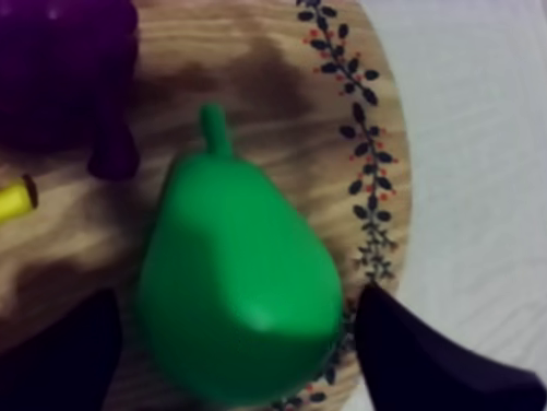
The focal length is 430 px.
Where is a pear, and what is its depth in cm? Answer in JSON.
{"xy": [240, 290], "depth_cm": 10.3}
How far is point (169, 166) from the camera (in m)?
0.150
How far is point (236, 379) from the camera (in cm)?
10.6
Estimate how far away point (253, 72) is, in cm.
15.8
